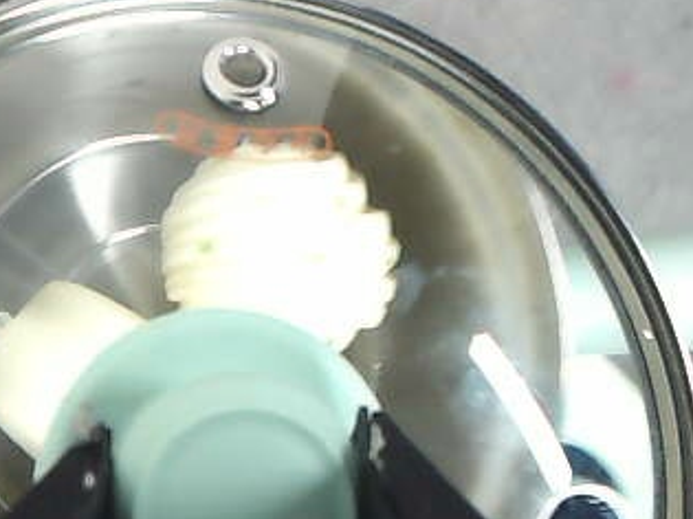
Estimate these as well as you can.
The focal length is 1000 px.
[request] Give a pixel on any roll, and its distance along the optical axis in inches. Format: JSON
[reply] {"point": [38, 361], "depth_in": 8}
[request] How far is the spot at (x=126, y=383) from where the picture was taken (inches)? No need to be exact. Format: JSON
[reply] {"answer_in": 5}
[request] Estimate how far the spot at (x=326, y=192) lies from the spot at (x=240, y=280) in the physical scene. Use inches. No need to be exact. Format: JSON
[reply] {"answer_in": 1}
